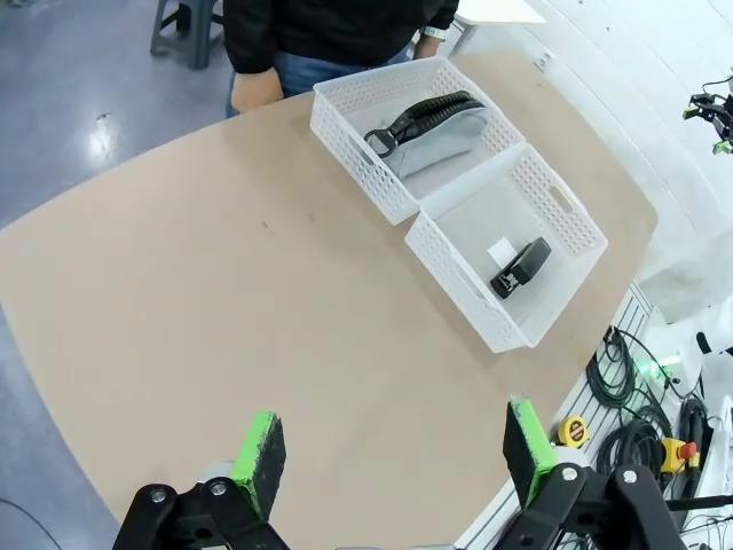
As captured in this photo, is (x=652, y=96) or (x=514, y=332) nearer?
(x=514, y=332)

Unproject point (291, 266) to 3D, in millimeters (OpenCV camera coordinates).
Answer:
(-95, -34, 465)

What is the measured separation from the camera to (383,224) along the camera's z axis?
535 mm

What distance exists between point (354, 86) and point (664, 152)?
5.397 ft

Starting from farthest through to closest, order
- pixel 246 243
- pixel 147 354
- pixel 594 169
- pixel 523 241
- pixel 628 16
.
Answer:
pixel 628 16, pixel 594 169, pixel 523 241, pixel 246 243, pixel 147 354

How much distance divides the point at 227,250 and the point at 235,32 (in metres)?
0.356

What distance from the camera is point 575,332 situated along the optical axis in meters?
0.597

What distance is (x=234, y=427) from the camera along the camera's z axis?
380 mm

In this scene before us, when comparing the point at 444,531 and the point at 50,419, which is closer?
the point at 444,531

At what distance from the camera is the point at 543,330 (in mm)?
460

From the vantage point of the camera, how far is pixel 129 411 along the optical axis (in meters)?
0.345

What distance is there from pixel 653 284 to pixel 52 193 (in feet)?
8.995

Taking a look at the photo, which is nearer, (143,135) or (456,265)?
(456,265)

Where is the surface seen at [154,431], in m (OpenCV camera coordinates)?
(-0.215, 0.131, 0.348)

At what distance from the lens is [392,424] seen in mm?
441

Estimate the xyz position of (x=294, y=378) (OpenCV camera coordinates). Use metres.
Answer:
(-0.083, 0.086, 0.421)

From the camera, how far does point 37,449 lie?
92.6cm

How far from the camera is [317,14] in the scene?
1.663 feet

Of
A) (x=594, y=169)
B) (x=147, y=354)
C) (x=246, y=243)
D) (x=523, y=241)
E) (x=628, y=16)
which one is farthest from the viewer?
(x=628, y=16)

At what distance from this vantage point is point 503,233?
2.003 ft

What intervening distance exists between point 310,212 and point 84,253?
0.278 m

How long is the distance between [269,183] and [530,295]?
400 mm

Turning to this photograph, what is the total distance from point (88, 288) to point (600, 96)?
6.604ft
